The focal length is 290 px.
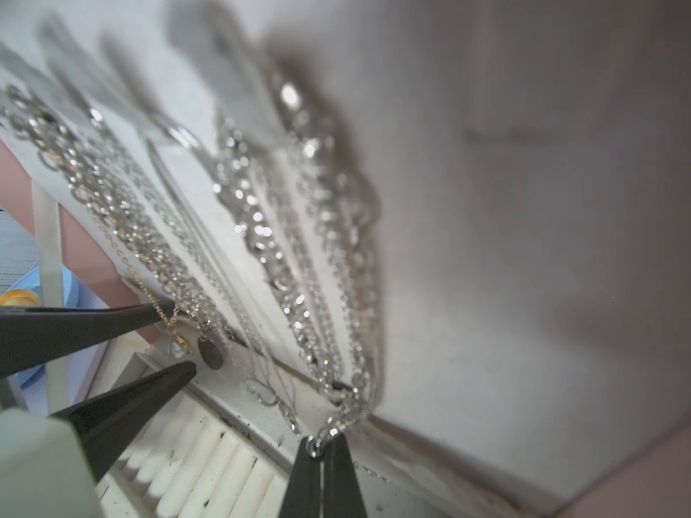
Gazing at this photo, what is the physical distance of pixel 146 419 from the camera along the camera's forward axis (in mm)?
120

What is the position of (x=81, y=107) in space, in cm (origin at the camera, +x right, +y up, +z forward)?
(-5.7, 3.0, 5.8)

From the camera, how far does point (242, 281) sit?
3.14 inches

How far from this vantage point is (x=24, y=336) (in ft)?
0.29

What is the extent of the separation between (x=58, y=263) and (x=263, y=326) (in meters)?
0.14

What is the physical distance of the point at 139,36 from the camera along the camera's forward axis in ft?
0.14

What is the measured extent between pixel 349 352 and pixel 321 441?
0.104 feet

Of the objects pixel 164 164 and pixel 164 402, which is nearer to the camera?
pixel 164 164

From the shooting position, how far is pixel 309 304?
72mm

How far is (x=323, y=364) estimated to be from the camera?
8.6 cm

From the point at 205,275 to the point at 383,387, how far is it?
6.3 cm

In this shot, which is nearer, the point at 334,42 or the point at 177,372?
the point at 334,42

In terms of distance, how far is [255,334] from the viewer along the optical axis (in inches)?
3.97

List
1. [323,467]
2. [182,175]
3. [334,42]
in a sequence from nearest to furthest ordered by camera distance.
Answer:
[334,42], [182,175], [323,467]

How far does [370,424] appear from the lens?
9.7 centimetres

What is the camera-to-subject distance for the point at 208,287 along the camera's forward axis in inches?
3.75

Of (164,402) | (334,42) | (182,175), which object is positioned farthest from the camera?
(164,402)

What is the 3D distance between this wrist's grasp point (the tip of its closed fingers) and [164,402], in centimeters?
8.6

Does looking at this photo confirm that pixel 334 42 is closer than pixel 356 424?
Yes

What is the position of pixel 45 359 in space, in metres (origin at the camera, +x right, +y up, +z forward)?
(-0.112, -0.035, 0.095)

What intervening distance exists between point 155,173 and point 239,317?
5.2 cm

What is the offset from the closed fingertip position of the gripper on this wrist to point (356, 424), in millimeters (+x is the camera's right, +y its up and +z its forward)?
(13, 4, 4)

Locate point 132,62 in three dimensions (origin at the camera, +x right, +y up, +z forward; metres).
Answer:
(-0.034, 0.029, 0.044)

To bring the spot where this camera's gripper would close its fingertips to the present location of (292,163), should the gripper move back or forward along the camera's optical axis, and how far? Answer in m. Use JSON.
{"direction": "back", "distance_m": 0.047}

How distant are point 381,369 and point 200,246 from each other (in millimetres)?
59

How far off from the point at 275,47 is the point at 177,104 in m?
0.02
